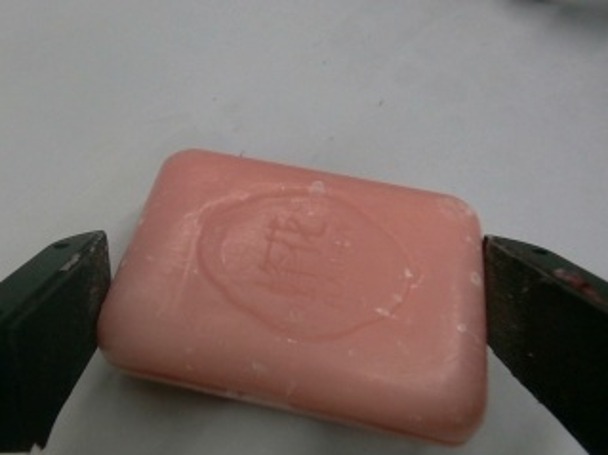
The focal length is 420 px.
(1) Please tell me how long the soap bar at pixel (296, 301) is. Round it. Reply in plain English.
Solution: Roughly 7 cm.
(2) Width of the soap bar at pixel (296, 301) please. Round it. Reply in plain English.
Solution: Around 5 cm across.
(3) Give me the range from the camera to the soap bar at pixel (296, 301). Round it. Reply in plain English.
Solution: That's 7 cm.
